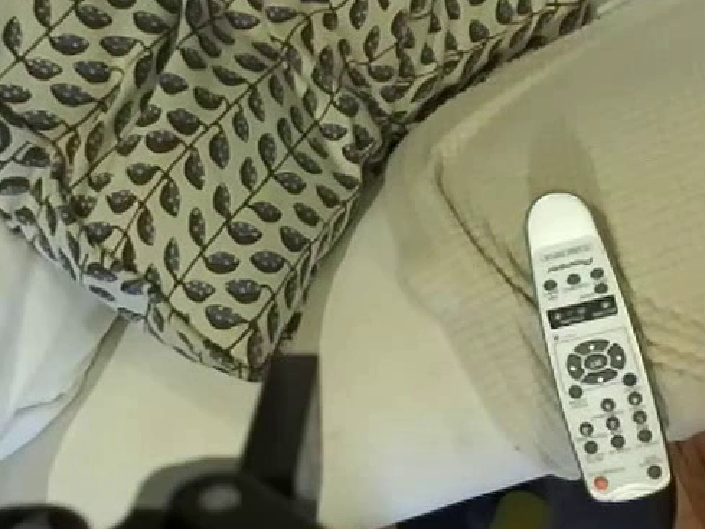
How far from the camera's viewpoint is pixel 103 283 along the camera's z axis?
583 millimetres

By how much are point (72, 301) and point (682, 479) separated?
80.4 centimetres

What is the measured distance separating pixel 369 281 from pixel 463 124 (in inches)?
4.48

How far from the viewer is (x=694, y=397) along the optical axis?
55.6 centimetres

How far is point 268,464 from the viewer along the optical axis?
0.414 ft

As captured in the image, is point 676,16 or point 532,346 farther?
point 676,16

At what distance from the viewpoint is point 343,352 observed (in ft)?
1.982

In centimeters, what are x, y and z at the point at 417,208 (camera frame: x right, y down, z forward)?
(3.7, -3.2, 59.5)

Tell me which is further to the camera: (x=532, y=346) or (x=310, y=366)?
(x=532, y=346)

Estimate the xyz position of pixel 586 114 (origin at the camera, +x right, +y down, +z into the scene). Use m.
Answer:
(0.127, -0.082, 0.573)

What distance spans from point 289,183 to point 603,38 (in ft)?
0.694

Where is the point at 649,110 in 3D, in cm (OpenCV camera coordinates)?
(15.6, -8.1, 55.1)

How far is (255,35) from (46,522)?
552 millimetres

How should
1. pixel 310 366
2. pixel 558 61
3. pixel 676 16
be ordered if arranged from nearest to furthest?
pixel 310 366 < pixel 676 16 < pixel 558 61

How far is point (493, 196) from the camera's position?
58.0 cm

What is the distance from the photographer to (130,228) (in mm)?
571

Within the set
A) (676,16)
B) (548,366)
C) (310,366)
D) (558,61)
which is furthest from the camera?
(558,61)

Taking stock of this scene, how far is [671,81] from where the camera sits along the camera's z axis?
0.553 m

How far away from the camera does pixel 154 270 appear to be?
0.569 meters

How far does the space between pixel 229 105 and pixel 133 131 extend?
5.5 centimetres

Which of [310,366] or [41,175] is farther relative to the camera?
[41,175]

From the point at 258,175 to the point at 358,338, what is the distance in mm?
108

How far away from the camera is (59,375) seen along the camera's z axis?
655mm
